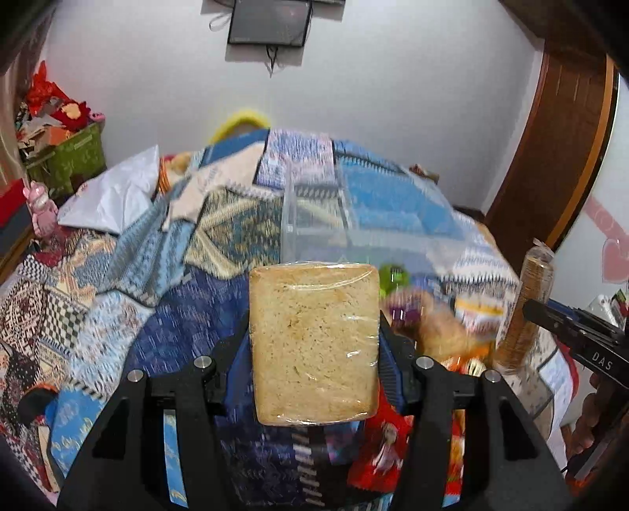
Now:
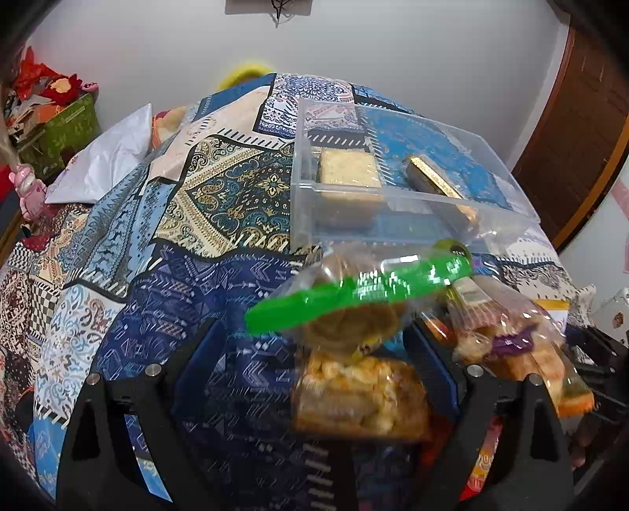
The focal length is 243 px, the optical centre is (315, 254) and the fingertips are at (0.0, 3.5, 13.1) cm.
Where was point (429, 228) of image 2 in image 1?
[382, 257]
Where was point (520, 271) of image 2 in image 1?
[464, 287]
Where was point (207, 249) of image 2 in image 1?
[221, 272]
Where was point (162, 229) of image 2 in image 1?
[189, 255]
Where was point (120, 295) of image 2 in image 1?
[150, 303]
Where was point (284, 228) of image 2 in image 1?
[276, 258]
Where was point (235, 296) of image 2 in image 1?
[243, 303]
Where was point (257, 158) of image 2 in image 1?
[255, 208]
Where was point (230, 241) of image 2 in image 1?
[237, 266]
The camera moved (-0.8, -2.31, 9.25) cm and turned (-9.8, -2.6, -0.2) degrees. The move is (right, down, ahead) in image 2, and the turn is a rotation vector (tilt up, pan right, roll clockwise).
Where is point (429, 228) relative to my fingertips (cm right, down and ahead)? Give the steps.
Same point in image 1: (382, 257)
Lens distortion: too large to triangulate
Depth ≈ 18.7 cm
Right of the camera ≈ 9.6 cm
Down from the camera ≈ -2.1 cm
From the fingertips = (right, down, depth) - fingertips = (9.6, -2.1, 18.7) - (0.0, 3.5, 13.1) = (9.6, -5.6, 5.6) cm
Between the fingers? no
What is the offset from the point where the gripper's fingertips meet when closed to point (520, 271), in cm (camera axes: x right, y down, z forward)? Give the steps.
Same point in image 1: (464, 287)
Lens distortion: too large to triangulate
Depth ≈ 21.4 cm
Right of the camera ≈ 24.9 cm
Down from the camera ≈ 2.2 cm
From the fingertips = (right, down, depth) - fingertips = (24.9, 2.2, 21.4) - (0.0, 3.5, 13.1) = (24.9, -1.3, 8.3) cm
Between the fingers? no
